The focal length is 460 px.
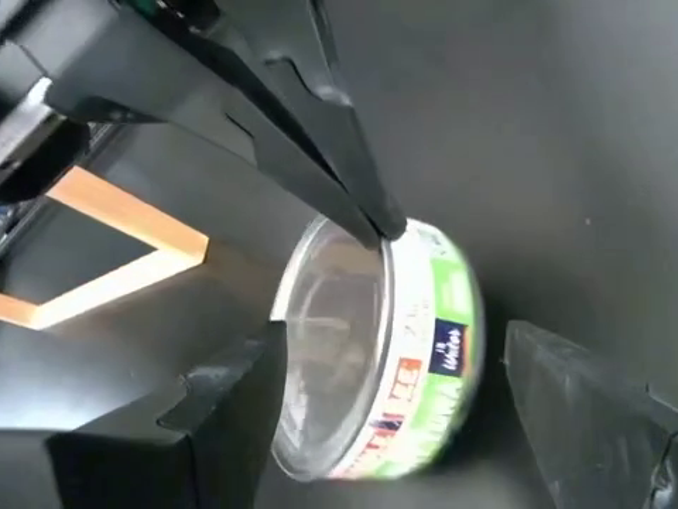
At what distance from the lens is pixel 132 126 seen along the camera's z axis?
0.529m

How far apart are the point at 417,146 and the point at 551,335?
146 millimetres

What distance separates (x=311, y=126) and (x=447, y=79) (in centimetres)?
14.6

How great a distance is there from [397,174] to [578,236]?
93mm

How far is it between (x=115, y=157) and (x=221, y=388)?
0.525 m

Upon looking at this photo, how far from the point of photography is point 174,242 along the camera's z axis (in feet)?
0.934

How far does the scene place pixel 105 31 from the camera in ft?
0.310

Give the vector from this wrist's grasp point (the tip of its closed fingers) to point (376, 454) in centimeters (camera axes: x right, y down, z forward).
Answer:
(-0.6, 3.1, 0.7)

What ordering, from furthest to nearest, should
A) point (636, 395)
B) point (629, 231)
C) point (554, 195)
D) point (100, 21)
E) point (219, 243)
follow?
point (219, 243) → point (554, 195) → point (629, 231) → point (100, 21) → point (636, 395)

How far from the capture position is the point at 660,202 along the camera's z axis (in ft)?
0.457

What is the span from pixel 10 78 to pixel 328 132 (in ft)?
0.266

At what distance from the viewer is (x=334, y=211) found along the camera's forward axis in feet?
0.386

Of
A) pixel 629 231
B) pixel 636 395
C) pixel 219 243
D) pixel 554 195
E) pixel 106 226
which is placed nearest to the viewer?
pixel 636 395

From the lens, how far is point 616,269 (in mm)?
139

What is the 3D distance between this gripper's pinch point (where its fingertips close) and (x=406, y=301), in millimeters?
9

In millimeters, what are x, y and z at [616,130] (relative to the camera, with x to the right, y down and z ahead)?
(100, -44, 159)

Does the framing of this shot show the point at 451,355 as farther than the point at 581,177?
No

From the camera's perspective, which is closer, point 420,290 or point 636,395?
point 636,395

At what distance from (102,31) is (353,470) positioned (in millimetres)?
117

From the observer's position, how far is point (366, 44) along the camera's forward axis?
0.950 ft

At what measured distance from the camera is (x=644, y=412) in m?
0.063

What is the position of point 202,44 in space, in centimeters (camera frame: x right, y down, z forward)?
(-3.2, -4.9, 10.8)

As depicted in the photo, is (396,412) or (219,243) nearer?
(396,412)

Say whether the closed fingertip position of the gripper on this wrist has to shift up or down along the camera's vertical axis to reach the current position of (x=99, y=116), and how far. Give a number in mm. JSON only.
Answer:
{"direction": "up", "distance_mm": 51}

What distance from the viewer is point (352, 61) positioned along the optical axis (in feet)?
0.958

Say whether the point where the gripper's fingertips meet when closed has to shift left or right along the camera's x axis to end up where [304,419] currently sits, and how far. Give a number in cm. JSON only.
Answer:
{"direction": "left", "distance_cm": 2.5}

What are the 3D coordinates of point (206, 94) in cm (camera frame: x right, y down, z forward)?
(-3.0, -3.6, 10.4)
